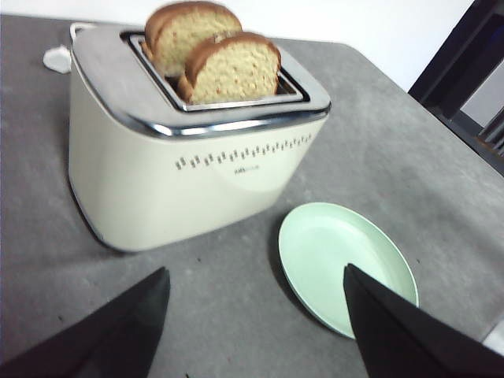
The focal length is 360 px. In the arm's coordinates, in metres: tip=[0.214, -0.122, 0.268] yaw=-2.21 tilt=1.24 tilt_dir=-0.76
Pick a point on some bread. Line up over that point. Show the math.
Bread: at (234, 71)
Where the gripper would land: below the picture
Gap right in the picture ≈ -0.013 m
Gap up in the picture ≈ 0.245 m
Picture right, in the arm's axes = (cos(yaw), sin(yaw)) = (cos(-2.21), sin(-2.21)) = (-0.597, -0.803)
Picture up, in the arm's axes = (-sin(yaw), cos(yaw)) = (0.803, -0.597)
Move = gap right * picture right + gap up * picture up = -0.013 * (-0.597, -0.803) + 0.245 * (0.803, -0.597) = (0.204, -0.136) m
Target = tip + move = (0.214, -0.122) + (0.204, -0.136) = (0.418, -0.258) m
Distance to move = sqrt(0.204^2 + (-0.136)^2) = 0.245 m
Lined up already (within 0.02 m)? 0.245 >= 0.02, so no
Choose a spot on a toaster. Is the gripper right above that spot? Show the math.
Toaster: at (182, 165)
Where the gripper would land: below the picture
Gap right in the picture ≈ -0.037 m
Gap up in the picture ≈ 0.167 m
Picture right, in the arm's axes = (cos(yaw), sin(yaw)) = (cos(-2.21), sin(-2.21)) = (-0.597, -0.803)
Picture up, in the arm's axes = (-sin(yaw), cos(yaw)) = (0.803, -0.597)
Move = gap right * picture right + gap up * picture up = -0.037 * (-0.597, -0.803) + 0.167 * (0.803, -0.597) = (0.156, -0.070) m
Target = tip + move = (0.214, -0.122) + (0.156, -0.070) = (0.370, -0.192) m
Distance to move = sqrt(0.156^2 + (-0.070)^2) = 0.171 m
Lined up (within 0.02 m)? 0.171 >= 0.02, so no
